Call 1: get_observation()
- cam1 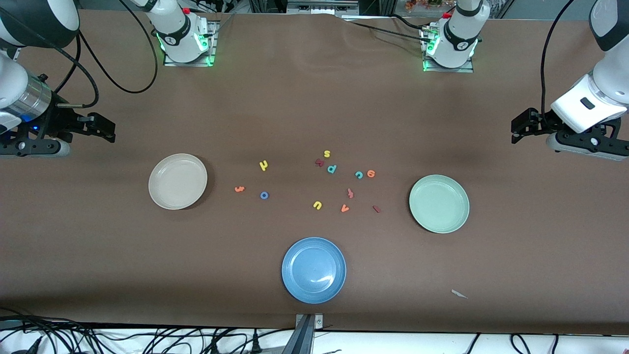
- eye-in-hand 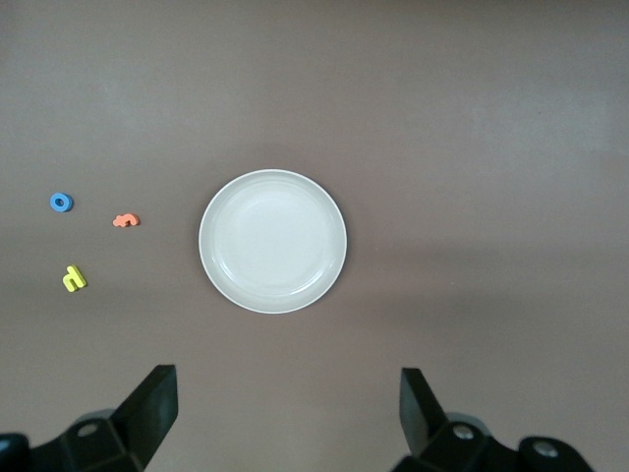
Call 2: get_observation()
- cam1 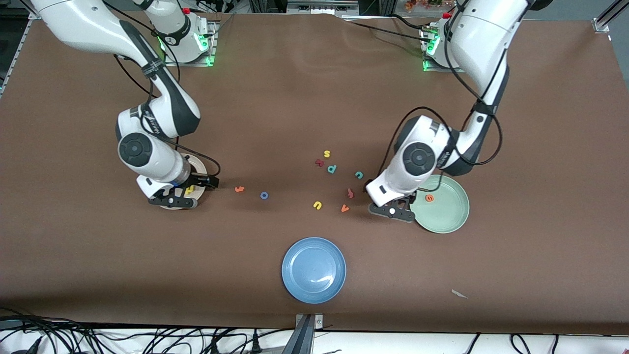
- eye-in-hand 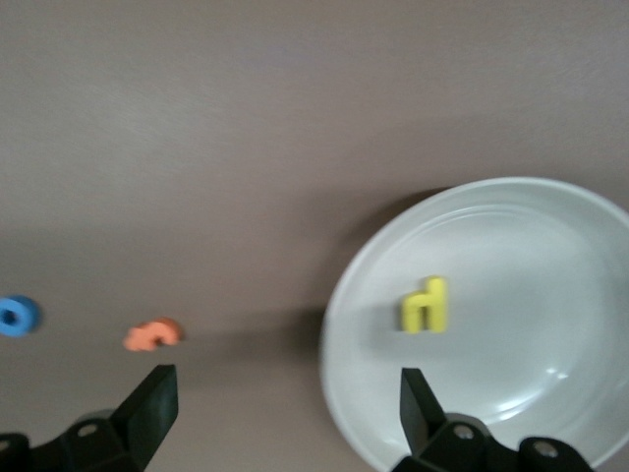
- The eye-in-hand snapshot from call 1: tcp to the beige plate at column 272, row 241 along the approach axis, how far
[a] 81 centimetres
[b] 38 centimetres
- b
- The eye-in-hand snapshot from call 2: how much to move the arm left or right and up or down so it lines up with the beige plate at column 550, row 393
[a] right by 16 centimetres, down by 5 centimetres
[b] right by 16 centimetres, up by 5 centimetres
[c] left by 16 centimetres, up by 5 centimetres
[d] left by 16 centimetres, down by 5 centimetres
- a
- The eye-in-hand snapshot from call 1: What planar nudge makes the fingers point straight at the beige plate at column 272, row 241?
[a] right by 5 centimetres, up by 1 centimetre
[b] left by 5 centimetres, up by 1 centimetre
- b
